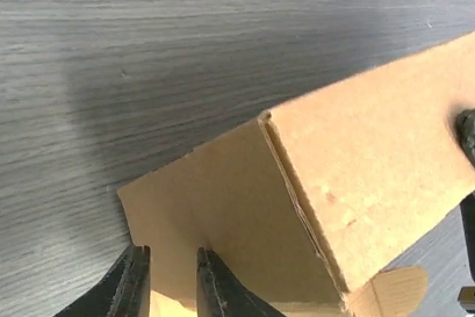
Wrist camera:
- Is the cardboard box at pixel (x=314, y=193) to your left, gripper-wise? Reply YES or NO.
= NO
